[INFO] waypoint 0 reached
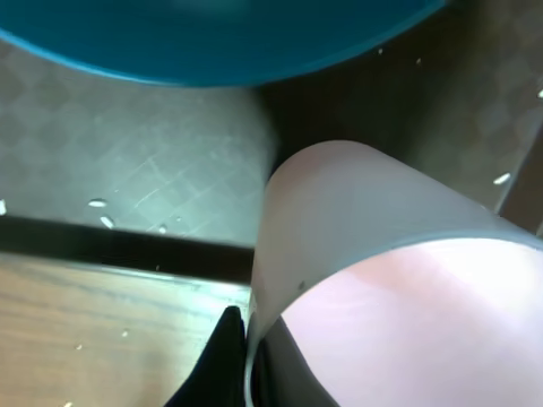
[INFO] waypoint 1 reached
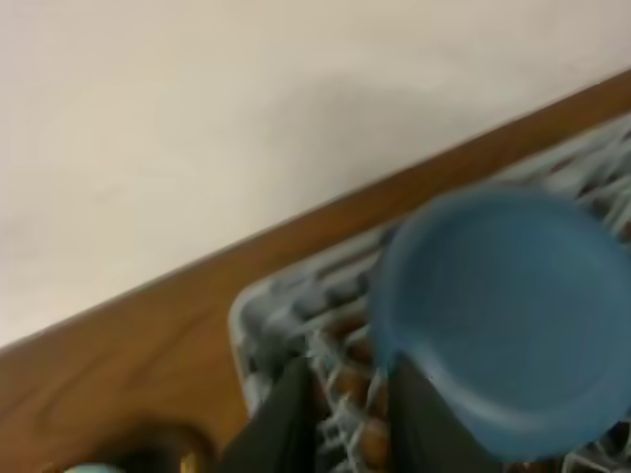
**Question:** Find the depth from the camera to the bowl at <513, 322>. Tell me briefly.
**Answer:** That's 26.3 centimetres.

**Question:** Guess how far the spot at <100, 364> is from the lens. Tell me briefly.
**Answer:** That's 46.6 centimetres.

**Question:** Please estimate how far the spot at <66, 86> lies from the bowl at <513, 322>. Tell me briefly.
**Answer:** Roughly 34.3 centimetres.

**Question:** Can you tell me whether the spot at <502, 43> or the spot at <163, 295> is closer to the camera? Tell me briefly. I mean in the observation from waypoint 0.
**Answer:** The spot at <502, 43>, by the look of it.

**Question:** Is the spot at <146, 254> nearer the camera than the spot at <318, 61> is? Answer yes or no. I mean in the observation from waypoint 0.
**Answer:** No.

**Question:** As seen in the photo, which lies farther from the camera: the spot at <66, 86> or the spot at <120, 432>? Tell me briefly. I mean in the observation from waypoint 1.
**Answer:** It would be the spot at <120, 432>.

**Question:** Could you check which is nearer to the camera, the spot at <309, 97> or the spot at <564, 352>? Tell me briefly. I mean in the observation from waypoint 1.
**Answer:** The closer one is the spot at <564, 352>.

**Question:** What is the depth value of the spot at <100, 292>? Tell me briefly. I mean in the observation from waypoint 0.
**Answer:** Roughly 18.2 centimetres.

